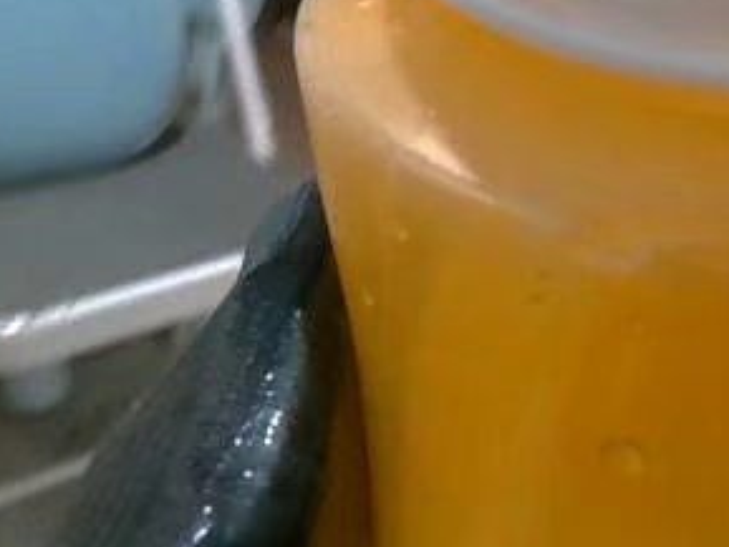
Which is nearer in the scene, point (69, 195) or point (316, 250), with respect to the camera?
point (316, 250)

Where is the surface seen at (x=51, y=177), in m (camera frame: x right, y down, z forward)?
(-0.295, -0.094, 1.017)

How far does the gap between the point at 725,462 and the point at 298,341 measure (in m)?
0.027

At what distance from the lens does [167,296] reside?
0.888 metres

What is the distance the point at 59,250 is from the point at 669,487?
89.6 cm

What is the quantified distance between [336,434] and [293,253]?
0.013 m

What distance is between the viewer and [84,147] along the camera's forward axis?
1.023 metres

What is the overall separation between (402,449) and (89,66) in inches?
39.49

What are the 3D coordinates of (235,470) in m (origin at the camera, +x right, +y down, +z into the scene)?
(-0.007, 0.011, 0.059)

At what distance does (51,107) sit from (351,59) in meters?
0.992

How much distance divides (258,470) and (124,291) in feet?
2.732

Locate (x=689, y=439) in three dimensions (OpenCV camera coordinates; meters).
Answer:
(0.019, 0.010, 0.060)

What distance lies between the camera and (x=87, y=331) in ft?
2.834

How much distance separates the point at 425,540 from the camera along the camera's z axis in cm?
7.4

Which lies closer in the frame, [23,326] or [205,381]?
[205,381]

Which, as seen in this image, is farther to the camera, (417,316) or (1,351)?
(1,351)

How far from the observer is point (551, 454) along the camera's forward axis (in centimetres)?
6.3

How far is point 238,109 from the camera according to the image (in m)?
1.166

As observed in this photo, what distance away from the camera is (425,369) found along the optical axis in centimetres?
6.4

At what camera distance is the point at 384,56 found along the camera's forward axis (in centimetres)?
6.0

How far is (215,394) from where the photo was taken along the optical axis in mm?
63
